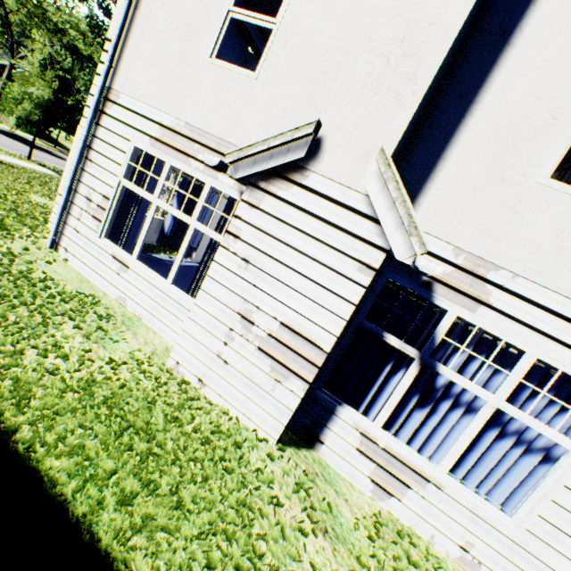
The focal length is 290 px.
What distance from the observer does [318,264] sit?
3.52 m

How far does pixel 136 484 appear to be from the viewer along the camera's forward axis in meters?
2.50

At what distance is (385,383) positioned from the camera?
4258 mm

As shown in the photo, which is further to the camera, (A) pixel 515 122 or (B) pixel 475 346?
(B) pixel 475 346

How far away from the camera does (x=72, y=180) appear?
5.67 m

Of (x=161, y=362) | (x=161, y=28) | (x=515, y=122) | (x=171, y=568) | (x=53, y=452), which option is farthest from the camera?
(x=161, y=28)

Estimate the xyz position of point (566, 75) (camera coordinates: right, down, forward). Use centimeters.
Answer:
(306, -229, 311)

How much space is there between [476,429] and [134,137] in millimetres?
7029

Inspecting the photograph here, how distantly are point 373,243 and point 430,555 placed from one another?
3949mm

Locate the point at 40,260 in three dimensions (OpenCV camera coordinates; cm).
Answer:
(-463, -48, 540)

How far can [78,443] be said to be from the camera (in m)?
2.66

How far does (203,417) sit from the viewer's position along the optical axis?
3617mm

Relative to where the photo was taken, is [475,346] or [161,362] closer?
[475,346]

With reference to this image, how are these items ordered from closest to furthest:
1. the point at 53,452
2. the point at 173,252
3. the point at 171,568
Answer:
the point at 171,568 → the point at 53,452 → the point at 173,252

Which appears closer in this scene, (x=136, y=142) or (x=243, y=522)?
(x=243, y=522)

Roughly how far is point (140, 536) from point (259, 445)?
1607mm

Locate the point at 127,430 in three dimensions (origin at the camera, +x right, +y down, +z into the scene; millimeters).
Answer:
(-1666, 1525, 3004)

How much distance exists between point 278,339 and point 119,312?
3276 mm

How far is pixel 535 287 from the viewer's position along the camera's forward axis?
10.7 ft

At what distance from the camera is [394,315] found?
4.04m

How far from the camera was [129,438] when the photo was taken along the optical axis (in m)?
2.87

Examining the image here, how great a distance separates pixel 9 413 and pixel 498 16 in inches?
260

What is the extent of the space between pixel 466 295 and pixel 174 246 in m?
9.53
